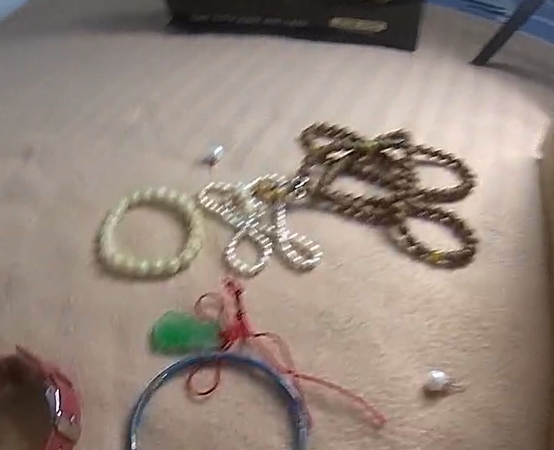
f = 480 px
The camera sees the surface at (155,3) at a depth of 50.7 centimetres.
The distance from the camera to the surface at (482,334) is 20.0 centimetres.
Seen from the camera, the surface at (460,228) lies at a depth of 24.7 centimetres.
The Euclidean distance from the surface at (482,334) to the surface at (139,358) measures 15.2 centimetres.
The real-world distance between the surface at (155,3) and the surface at (77,221) is approximately 36.4 centimetres.
In camera coordinates, the surface at (528,164) has a depth of 29.9 centimetres.
In camera coordinates, the surface at (77,221) has a depth of 25.3 centimetres.
The straight-line distance between the surface at (394,160) and the surface at (528,164) is 10.4 centimetres.
